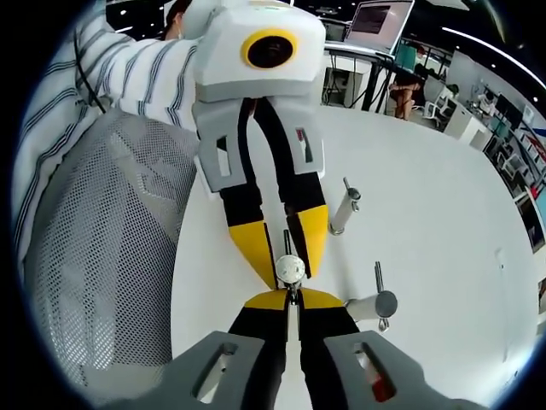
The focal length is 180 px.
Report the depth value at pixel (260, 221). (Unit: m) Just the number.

0.100

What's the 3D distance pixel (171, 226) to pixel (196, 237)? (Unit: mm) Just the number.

62

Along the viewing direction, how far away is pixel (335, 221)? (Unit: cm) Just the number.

18.3

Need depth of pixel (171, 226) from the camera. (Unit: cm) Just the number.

21.3

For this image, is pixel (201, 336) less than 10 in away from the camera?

yes

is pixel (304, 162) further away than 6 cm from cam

yes

